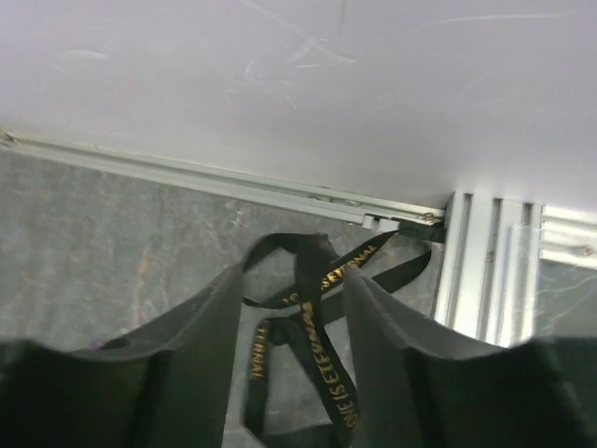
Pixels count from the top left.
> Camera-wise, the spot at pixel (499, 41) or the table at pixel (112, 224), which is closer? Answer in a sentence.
Checking the spot at pixel (499, 41) against the table at pixel (112, 224), the one with less depth is the spot at pixel (499, 41).
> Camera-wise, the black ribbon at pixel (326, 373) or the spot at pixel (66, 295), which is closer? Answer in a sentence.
Checking the black ribbon at pixel (326, 373) against the spot at pixel (66, 295), the one with less depth is the black ribbon at pixel (326, 373).
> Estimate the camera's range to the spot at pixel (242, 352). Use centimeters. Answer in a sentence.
The depth of the spot at pixel (242, 352) is 38.2 cm.
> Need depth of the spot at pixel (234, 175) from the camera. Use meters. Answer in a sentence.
The distance between the lens and the spot at pixel (234, 175) is 0.467 m.
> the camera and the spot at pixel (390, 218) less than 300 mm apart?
No
